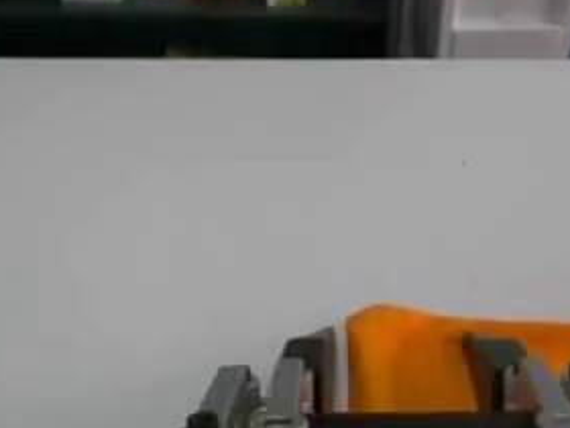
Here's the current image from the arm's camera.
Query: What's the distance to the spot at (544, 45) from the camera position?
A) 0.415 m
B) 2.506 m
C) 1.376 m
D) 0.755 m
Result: C
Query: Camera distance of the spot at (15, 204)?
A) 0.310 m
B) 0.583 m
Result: A
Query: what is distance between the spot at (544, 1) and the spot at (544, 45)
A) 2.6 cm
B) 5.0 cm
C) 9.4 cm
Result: C
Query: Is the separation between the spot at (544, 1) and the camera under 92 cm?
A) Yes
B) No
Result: B
